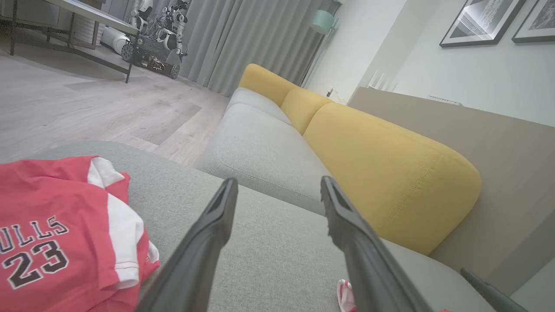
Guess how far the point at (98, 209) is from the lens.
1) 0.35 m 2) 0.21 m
2)
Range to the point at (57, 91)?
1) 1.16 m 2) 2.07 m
1)
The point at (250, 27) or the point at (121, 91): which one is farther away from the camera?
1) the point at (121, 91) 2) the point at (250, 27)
2)
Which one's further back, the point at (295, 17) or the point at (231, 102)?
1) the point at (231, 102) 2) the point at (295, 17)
2)
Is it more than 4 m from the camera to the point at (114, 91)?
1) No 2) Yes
1)
